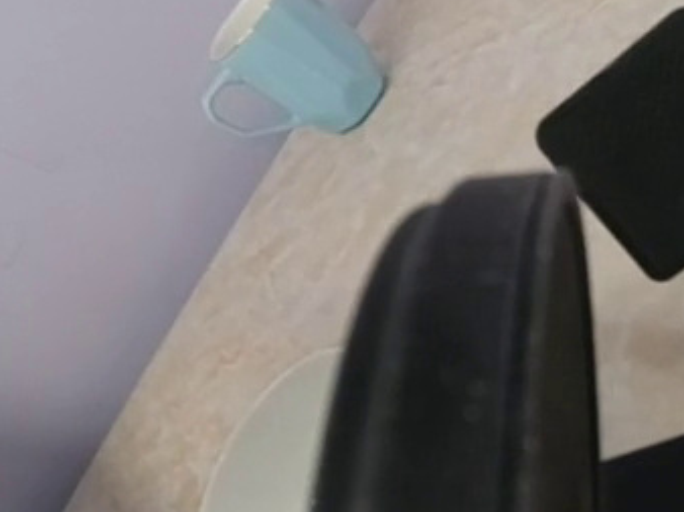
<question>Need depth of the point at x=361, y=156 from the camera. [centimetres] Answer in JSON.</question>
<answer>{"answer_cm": 71.9}</answer>
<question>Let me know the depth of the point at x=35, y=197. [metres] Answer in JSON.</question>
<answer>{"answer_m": 0.810}</answer>
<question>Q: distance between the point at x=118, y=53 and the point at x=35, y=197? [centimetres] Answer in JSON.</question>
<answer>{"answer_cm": 13.5}</answer>
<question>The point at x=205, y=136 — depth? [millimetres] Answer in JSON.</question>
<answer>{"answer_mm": 870}</answer>
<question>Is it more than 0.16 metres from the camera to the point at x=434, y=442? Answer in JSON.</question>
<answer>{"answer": false}</answer>
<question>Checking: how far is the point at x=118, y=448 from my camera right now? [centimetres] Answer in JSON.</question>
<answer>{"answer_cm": 77.1}</answer>
